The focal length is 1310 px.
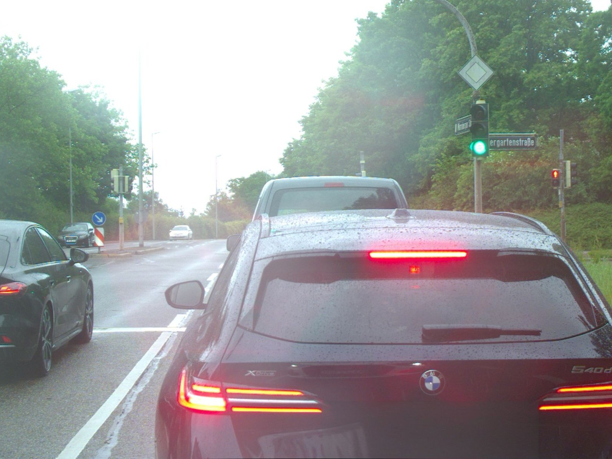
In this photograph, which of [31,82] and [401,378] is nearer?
[401,378]

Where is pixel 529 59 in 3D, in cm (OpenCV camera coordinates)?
(984, -744, 5777)

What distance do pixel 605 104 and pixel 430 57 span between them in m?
12.8

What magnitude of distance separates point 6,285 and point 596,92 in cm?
5067

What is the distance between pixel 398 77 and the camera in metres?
66.9

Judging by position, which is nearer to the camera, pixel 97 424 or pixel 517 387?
pixel 517 387

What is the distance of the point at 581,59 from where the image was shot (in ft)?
187

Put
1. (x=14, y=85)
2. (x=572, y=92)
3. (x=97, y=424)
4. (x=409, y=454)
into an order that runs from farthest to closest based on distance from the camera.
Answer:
1. (x=14, y=85)
2. (x=572, y=92)
3. (x=97, y=424)
4. (x=409, y=454)

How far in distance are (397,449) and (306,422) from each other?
0.30 m

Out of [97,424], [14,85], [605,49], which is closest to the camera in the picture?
[97,424]

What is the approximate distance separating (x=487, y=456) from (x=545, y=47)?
58.2 metres

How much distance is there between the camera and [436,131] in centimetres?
6371

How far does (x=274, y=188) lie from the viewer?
463 inches

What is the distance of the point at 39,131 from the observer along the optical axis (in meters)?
79.2

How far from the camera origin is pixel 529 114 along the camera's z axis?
56.9 metres

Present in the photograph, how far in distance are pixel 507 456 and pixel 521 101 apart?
54.2 m

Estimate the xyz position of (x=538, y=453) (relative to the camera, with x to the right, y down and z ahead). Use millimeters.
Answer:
(741, 706, 4174)

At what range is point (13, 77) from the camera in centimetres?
7978

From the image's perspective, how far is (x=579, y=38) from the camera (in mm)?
59518

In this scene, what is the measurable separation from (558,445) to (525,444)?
11 cm

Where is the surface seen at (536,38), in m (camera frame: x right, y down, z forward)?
(10.25, -8.40, 58.13)

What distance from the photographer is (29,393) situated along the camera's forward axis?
36.0 ft

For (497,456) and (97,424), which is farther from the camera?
(97,424)
